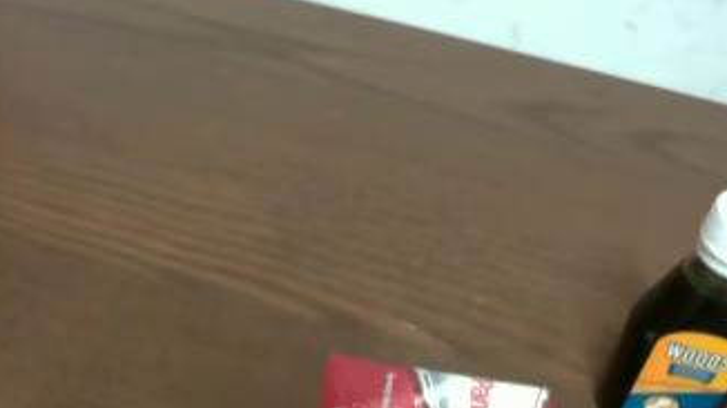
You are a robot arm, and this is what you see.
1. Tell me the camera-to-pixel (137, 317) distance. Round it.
0.33 metres
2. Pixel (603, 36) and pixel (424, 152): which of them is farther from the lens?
pixel (603, 36)
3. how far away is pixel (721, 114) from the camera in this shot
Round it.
0.55 metres
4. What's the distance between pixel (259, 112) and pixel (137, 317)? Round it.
0.19 metres
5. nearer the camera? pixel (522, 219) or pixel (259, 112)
pixel (522, 219)
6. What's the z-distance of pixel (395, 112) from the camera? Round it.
0.50 metres
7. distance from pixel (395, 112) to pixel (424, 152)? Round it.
0.05 metres
